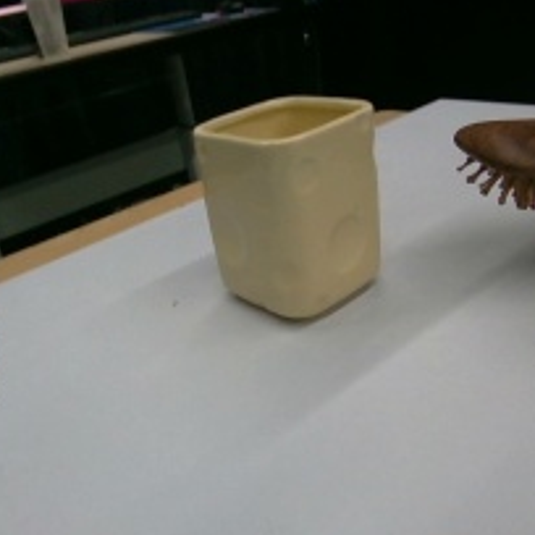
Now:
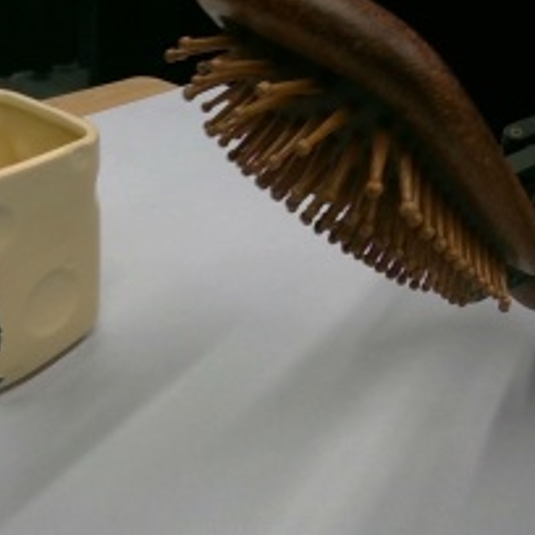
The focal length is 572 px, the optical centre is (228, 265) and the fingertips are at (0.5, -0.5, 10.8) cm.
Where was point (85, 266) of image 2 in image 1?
[369, 215]
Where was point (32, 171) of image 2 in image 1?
[330, 131]
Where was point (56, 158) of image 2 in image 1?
[345, 122]
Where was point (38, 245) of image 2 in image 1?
[335, 191]
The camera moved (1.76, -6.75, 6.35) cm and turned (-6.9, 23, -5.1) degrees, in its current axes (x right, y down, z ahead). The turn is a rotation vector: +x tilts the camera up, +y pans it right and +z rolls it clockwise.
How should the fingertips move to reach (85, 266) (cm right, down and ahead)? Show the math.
In image 1: (369, 215)
Lens distortion: small
Without the rotation = (369, 215) rotated by (6.9, -23, 5.1) degrees = (143, 148)
Shift in y = 148 − 266 = -118 px
Pixels from centre = 148 − 265 = -117 px
Depth = (focal length × move down − pixels from centre × move ahead) ÷ shift = (572 × (-6.75) − (-117) × 6.35) ÷ (-118) = (-3861 − (-742.95)) ÷ (-118) = -3118.05 ÷ (-118) = 26.4 cm
Right of the camera = (x − centre x) × depth ÷ focal length = (85 − 228) × 26.4 ÷ 572 = -6.6 cm
Down from the camera = (y − centre y) × depth ÷ focal length = (266 − 265) × 26.4 ÷ 572 = 0.0 cm
Offset = (right, down, depth) − fingertips = (-6.6, 0.0, 26.4) − (0.5, -0.5, 10.8) = (-7.1, 0.5, 15.6) cm
If I closed now, would that point be between the fingertips? no
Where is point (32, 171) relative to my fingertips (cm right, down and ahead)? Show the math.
In image 1: (330, 131)
Lens distortion: small
Without the rotation = (330, 131) rotated by (6.9, -23, 5.1) degrees = (112, 54)
Shift in y = 54 − 171 = -117 px
Pixels from centre = 54 − 265 = -211 px
Depth = (focal length × move down − pixels from centre × move ahead) ÷ shift = (572 × (-6.75) − (-211) × 6.35) ÷ (-117) = (-3861 − (-1339.85)) ÷ (-117) = -2521.15 ÷ (-117) = 21.5 cm
Right of the camera = (x − centre x) × depth ÷ focal length = (32 − 228) × 21.5 ÷ 572 = -7.4 cm
Down from the camera = (y − centre y) × depth ÷ focal length = (171 − 265) × 21.5 ÷ 572 = -3.5 cm
Offset = (right, down, depth) − fingertips = (-7.4, -3.5, 21.5) − (0.5, -0.5, 10.8) = (-7.9, -3.0, 10.7) cm
If I closed now, would that point be between the fingertips? no
